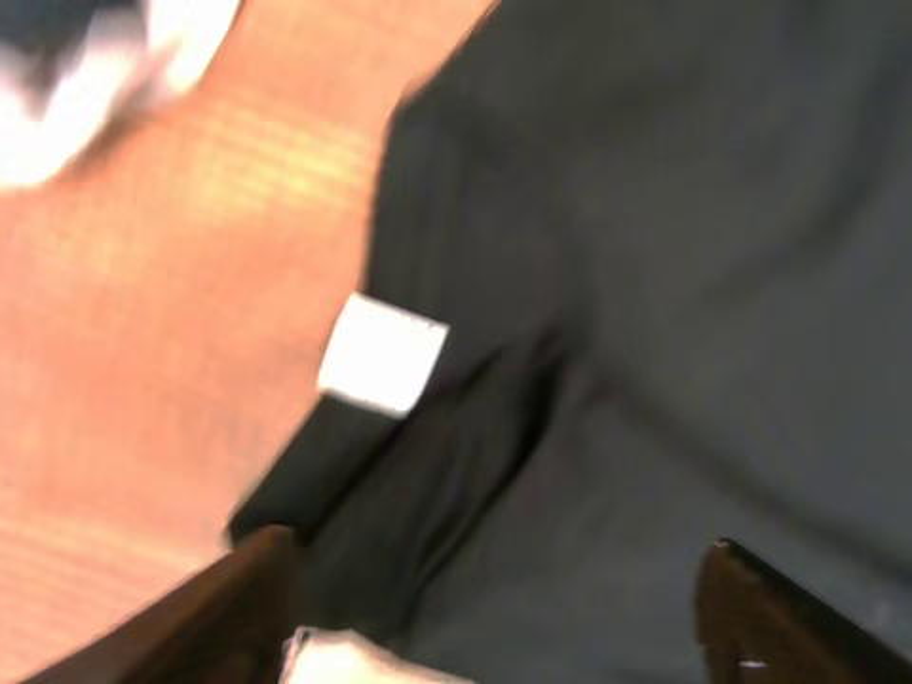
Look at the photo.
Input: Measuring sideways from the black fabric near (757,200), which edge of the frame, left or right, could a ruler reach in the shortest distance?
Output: right
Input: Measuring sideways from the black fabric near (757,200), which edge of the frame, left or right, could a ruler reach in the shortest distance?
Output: right
